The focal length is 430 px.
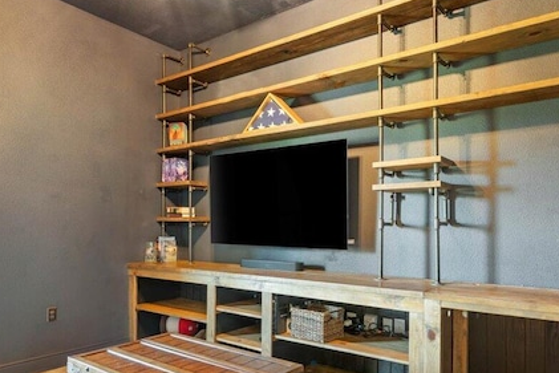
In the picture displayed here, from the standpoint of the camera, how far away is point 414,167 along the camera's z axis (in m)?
2.54

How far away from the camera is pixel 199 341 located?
2.21 meters

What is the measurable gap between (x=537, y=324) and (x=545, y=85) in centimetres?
122

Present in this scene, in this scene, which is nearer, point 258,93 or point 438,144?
point 438,144

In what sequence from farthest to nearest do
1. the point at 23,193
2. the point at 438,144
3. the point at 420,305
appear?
1. the point at 23,193
2. the point at 438,144
3. the point at 420,305

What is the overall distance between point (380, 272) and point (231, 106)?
1778 mm

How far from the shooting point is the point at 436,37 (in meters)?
2.42

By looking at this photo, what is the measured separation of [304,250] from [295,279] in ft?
1.91

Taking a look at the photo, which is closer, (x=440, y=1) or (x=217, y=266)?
(x=440, y=1)

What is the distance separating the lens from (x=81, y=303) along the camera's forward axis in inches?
127

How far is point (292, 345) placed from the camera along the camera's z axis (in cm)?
286

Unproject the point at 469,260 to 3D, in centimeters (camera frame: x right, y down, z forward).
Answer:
(110, 43, 241)

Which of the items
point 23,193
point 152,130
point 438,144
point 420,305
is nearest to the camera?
point 420,305

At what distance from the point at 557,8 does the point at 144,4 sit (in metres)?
2.67

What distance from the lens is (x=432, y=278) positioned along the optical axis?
97.9 inches

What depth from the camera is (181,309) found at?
128 inches

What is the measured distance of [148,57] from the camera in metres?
3.84

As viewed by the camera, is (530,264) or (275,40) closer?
(530,264)

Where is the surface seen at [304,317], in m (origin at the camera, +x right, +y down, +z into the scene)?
(0.15, 0.79, 2.49)

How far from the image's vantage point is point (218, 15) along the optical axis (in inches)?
134

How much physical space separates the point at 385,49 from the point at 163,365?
227cm

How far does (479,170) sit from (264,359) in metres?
1.59

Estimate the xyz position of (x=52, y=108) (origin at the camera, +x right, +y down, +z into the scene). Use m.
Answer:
(-1.64, -0.56, 3.19)
